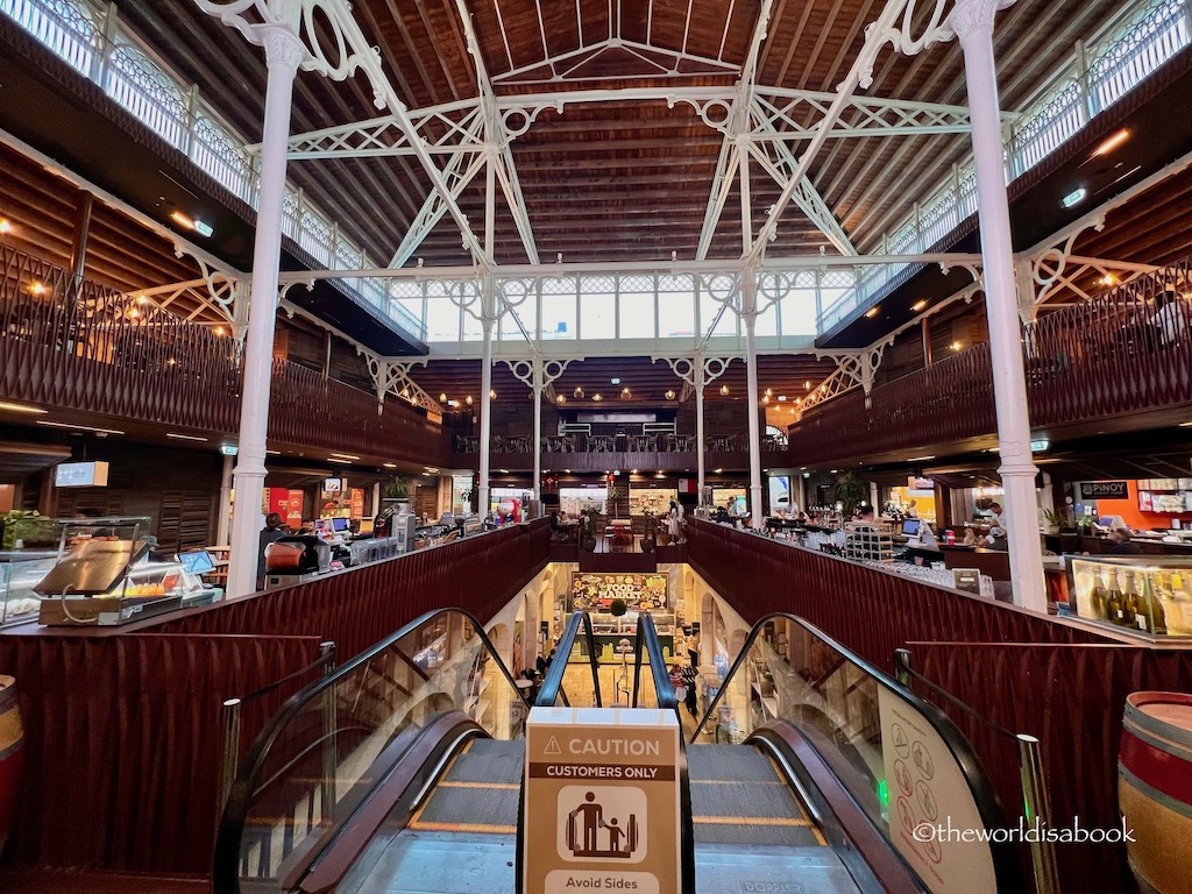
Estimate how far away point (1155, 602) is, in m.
2.627
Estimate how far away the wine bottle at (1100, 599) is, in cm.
294.3
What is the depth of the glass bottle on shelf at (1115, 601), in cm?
285.4
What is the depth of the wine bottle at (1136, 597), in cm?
273.8
